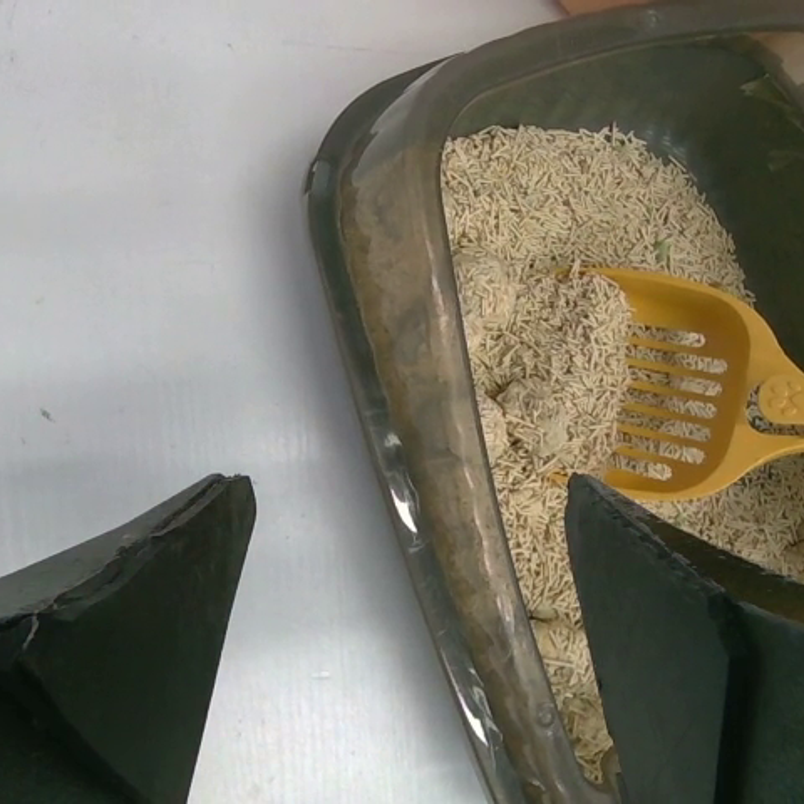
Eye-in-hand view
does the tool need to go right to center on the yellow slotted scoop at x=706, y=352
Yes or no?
yes
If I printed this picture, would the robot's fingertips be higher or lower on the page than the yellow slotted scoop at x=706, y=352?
lower
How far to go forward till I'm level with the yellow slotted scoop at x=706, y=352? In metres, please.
0.125 m
